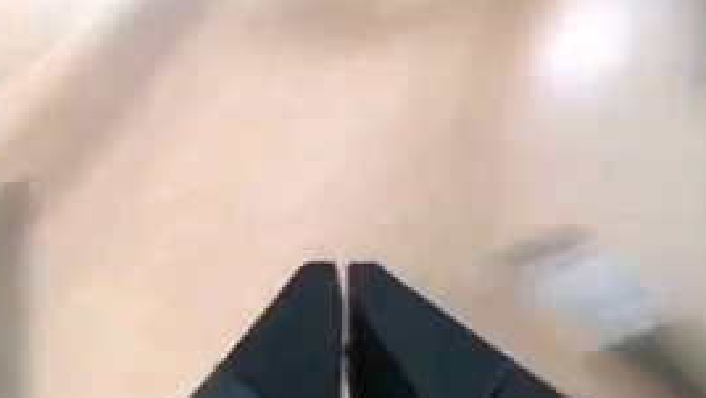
The spot at pixel (509, 230): more than 13 centimeters from the lens or not?
A: No B: Yes
Answer: B
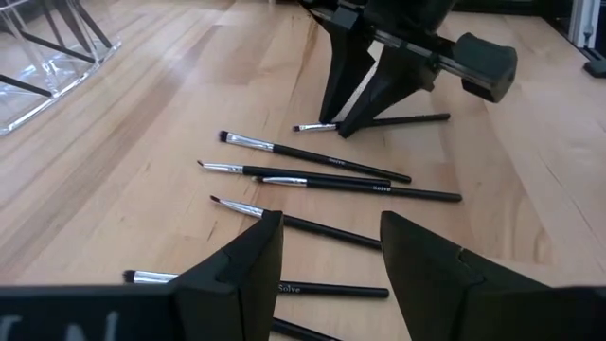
The spot at pixel (263, 79): more than 40 centimeters from the lens or not?
A: No B: Yes
Answer: A
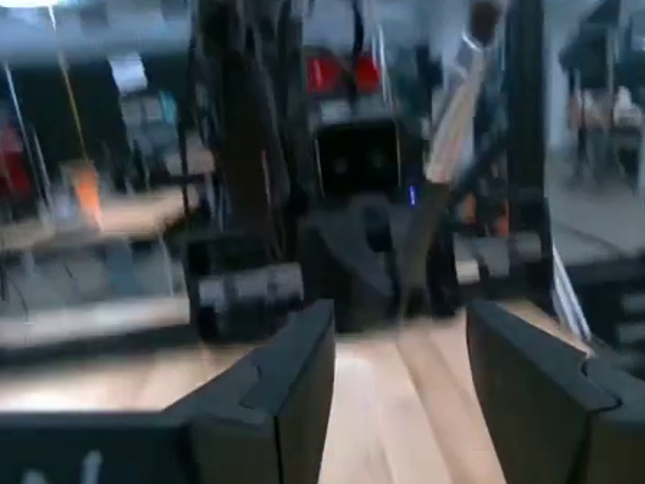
The spot at pixel (2, 115): more than 200 centimeters from the lens or not?
A: Yes B: No
Answer: A
